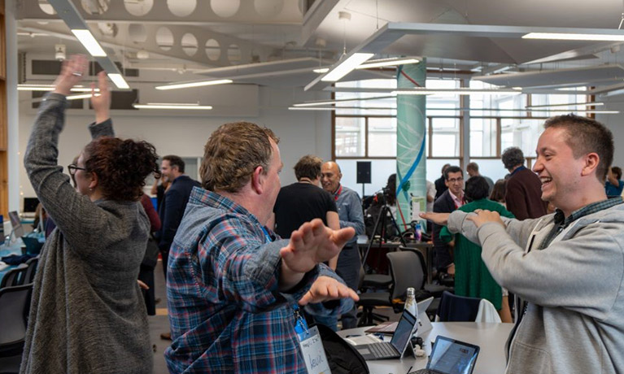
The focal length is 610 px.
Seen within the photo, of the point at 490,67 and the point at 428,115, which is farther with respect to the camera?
the point at 428,115

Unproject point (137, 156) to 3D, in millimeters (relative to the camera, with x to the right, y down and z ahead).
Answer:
(-626, -110, 2197)

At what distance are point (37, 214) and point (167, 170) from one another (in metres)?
3.51

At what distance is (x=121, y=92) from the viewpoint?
15.8m

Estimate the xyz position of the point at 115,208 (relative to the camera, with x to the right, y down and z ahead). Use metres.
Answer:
(-0.68, 0.07, 2.12)

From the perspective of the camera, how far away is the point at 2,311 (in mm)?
3637

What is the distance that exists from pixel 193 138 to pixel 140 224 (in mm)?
14379

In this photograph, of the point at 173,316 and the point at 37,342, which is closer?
the point at 173,316

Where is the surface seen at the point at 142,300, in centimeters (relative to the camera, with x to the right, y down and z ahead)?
(-64, 43, 232)

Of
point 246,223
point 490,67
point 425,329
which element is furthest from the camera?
point 490,67

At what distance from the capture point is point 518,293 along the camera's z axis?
1.75 meters

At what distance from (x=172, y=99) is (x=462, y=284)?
12.3 meters

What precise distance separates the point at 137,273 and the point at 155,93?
14162mm

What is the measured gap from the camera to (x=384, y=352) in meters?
2.98

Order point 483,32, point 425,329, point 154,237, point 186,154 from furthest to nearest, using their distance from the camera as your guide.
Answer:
1. point 186,154
2. point 154,237
3. point 483,32
4. point 425,329

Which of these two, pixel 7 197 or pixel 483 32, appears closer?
pixel 483 32

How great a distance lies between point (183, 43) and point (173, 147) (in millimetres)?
4461

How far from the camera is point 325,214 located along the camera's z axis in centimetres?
467

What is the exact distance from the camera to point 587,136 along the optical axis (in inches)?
72.6

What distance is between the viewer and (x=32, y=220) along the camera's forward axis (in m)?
11.1

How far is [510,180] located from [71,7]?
427 cm

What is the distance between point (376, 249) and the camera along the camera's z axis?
851 cm

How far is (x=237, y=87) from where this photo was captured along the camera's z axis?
16.2 metres
